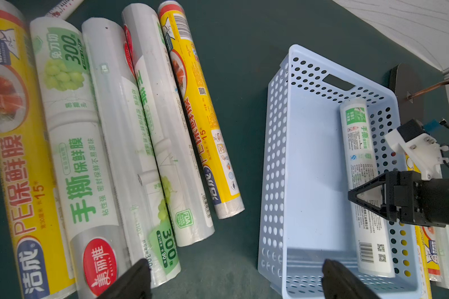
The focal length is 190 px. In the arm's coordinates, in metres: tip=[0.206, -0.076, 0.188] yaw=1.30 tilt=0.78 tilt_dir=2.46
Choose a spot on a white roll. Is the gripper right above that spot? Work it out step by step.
White roll: at (139, 192)
Going straight down, the gripper lands at: (196, 240)
Error right in the image ≈ -0.064 m
Error up in the image ≈ 0.049 m
Image right, in the arm's axes = (cos(yaw), sin(yaw)) = (cos(1.30), sin(1.30)) = (0.267, 0.964)
Image up, in the arm's axes = (-sin(yaw), cos(yaw)) = (-0.964, 0.267)
Move = error right · image right + error up · image up = -0.064 · (0.267, 0.964) + 0.049 · (-0.964, 0.267) = (-0.064, -0.049) m
Target = tip + move = (0.206, -0.076) + (-0.064, -0.049) = (0.142, -0.125) m
Distance to move = √((-0.064)² + (-0.049)²) = 0.081 m
Lined up (within 0.02 m)? 0.081 ≥ 0.02, so no
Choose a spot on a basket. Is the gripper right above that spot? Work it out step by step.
Basket: at (307, 223)
Going straight down, the gripper lands at: (196, 240)
Error right in the image ≈ 0.198 m
Error up in the image ≈ 0.012 m
Image right, in the arm's axes = (cos(yaw), sin(yaw)) = (cos(1.30), sin(1.30)) = (0.267, 0.964)
Image up, in the arm's axes = (-sin(yaw), cos(yaw)) = (-0.964, 0.267)
Move = error right · image right + error up · image up = 0.198 · (0.267, 0.964) + 0.012 · (-0.964, 0.267) = (0.041, 0.194) m
Target = tip + move = (0.206, -0.076) + (0.041, 0.194) = (0.247, 0.118) m
Distance to move = √(0.041² + 0.194²) = 0.198 m
Lined up (within 0.02 m)? 0.198 ≥ 0.02, so no
